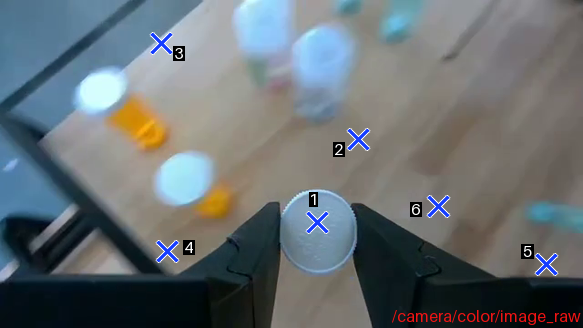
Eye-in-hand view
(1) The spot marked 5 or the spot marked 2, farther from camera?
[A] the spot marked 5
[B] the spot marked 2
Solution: [A] the spot marked 5
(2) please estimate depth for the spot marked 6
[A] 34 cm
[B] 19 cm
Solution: [A] 34 cm
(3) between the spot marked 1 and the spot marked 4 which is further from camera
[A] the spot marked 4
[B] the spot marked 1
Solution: [A] the spot marked 4
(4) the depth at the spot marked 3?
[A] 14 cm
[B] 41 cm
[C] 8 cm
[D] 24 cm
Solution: [D] 24 cm
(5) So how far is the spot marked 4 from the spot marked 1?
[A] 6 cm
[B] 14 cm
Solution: [B] 14 cm
